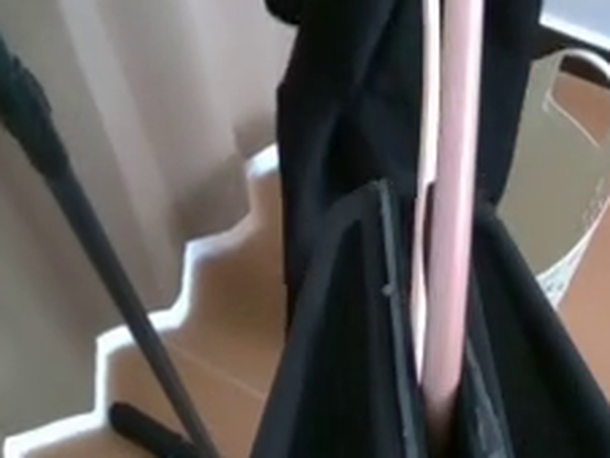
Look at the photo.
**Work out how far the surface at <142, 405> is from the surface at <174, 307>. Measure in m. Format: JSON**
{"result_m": 0.17}

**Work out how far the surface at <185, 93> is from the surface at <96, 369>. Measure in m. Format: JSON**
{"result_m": 0.45}

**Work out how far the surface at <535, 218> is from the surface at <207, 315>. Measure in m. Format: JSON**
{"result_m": 0.54}

